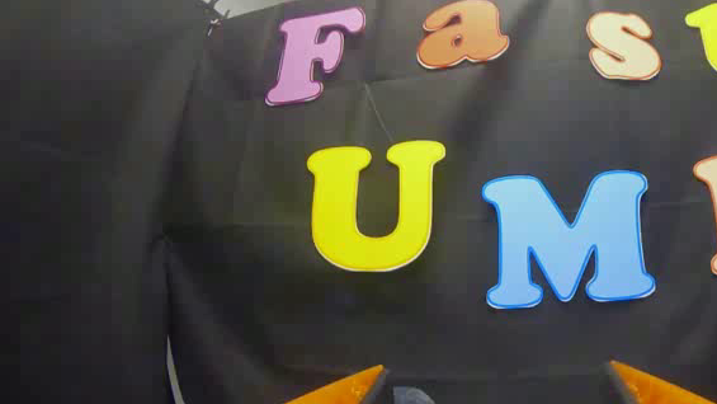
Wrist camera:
Prompt: what is distance of pixel 246,17 to the camera
1. 6328 millimetres 2. 13639 millimetres 3. 2936 millimetres 4. 1362 millimetres
Response: 4. 1362 millimetres

Prompt: Find which of pixel 671,383 and pixel 291,134 lies farther from the camera.
1. pixel 291,134 2. pixel 671,383
Response: 1. pixel 291,134

Prompt: What depth does the camera see pixel 316,371 at?
1. 208 millimetres 2. 442 millimetres 3. 938 millimetres 4. 1990 millimetres
Response: 3. 938 millimetres

Prompt: Estimate how far pixel 291,134 lies from pixel 392,83 in the physical scene.
1. 518 millimetres 2. 314 millimetres
Response: 2. 314 millimetres

Prompt: What is the distance between the camera and pixel 392,83?
1. 1058 millimetres 2. 2122 millimetres
Response: 1. 1058 millimetres

